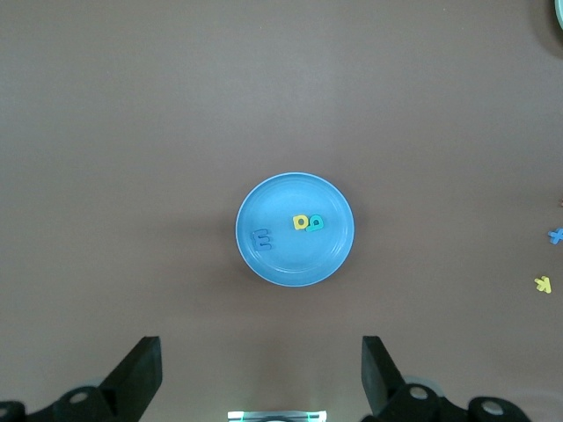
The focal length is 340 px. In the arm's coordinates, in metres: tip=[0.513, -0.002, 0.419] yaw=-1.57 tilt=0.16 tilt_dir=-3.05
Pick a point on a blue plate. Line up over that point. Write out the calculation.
Blue plate: at (294, 230)
Going straight down, the gripper lands at: (274, 191)
Offset right in the image ≈ 0.033 m
Offset up in the image ≈ -0.070 m
Image right, in the arm's axes = (cos(yaw), sin(yaw)) = (cos(-1.57), sin(-1.57)) = (0.001, -1.000)
Image up, in the arm's axes = (-sin(yaw), cos(yaw)) = (1.000, 0.001)
Move = offset right × image right + offset up × image up = 0.033 × (0.001, -1.000) + (-0.070) × (1.000, 0.001) = (-0.070, -0.033) m
Goal = tip + move = (0.513, -0.002) + (-0.070, -0.033) = (0.443, -0.035) m
Length of the move = √((-0.070)² + (-0.033)²) = 0.077 m
Lined up before the move (within 0.02 m)? 0.077 ≥ 0.02, so no
